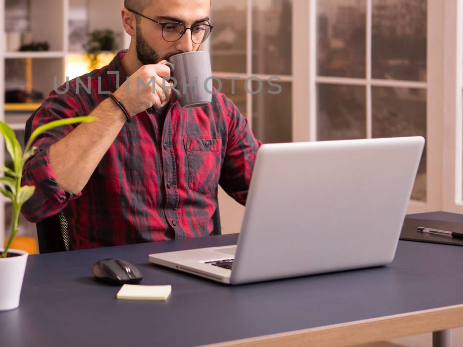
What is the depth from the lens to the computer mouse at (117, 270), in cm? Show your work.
Edges: (92, 271), (142, 274)
Actual size across the view ≈ 7.8 cm
Size in the image = √((142 − 92)² + (274 − 271)²) = 50 px
Focal length ≈ 900 px
Depth = focal length × actual size / size in the image = 900 × 7.8 / 50 = 140.4 cm
